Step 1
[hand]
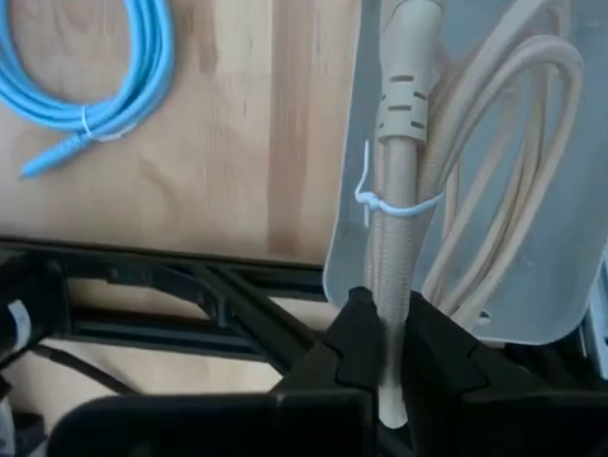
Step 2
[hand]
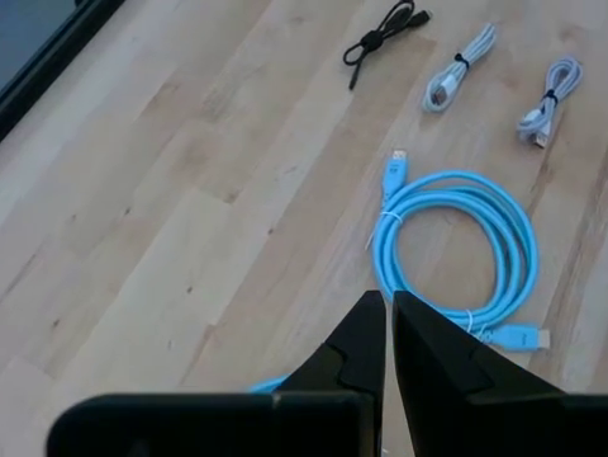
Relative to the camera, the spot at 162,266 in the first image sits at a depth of 28.9 cm.
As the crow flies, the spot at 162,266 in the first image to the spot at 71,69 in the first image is 14.3 cm.
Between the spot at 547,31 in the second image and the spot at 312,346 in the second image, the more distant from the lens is the spot at 547,31 in the second image.
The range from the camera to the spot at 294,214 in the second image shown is 37.0 cm.
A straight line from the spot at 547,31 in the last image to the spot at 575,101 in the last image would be 8.8 cm long.
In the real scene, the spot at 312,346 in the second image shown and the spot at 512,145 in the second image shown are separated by 25.3 cm, point to point.
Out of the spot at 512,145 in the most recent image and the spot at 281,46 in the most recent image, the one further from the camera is the spot at 281,46 in the most recent image.
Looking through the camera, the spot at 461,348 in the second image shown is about 6.9 cm away.
